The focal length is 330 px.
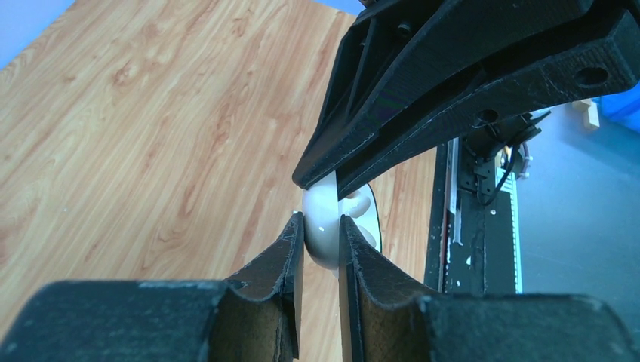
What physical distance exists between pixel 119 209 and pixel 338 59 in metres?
0.41

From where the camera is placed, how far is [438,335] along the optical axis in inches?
1.23

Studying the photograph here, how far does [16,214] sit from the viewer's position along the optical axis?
40.9cm

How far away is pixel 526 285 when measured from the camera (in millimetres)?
516

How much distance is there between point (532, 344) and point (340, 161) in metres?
0.11

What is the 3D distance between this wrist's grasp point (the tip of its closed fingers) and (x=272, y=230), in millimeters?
334

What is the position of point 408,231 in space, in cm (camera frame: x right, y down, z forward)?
(13.1, 7.6, 51.7)

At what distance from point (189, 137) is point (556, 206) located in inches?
26.04

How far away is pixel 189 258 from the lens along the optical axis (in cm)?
43.0

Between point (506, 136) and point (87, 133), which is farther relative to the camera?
point (506, 136)

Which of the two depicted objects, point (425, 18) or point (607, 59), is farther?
point (425, 18)

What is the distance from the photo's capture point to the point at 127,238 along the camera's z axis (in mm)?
424

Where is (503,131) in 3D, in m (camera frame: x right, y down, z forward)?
(0.286, -0.084, 0.521)

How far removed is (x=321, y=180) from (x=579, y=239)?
2.098 ft

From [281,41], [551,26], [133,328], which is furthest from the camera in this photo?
[281,41]

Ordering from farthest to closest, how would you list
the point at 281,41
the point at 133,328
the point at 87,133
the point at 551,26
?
1. the point at 281,41
2. the point at 87,133
3. the point at 551,26
4. the point at 133,328

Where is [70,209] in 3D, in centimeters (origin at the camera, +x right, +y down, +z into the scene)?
(-33.6, 3.3, 42.5)

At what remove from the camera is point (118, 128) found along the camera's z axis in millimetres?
489

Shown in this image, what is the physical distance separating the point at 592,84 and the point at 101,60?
0.66 metres

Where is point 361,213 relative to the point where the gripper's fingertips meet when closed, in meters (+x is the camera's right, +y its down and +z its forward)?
(0.019, -0.003, 0.014)

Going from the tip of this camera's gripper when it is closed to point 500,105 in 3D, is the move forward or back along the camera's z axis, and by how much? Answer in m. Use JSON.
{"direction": "back", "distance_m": 0.039}

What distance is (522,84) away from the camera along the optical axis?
10.1 cm

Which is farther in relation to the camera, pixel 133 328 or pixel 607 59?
pixel 607 59

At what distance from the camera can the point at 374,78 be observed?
0.448 feet

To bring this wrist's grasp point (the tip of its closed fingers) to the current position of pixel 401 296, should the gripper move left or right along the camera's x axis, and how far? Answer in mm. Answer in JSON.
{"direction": "right", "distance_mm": 17}

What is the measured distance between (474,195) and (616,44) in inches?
20.72

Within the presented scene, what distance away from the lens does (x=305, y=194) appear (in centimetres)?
15.0
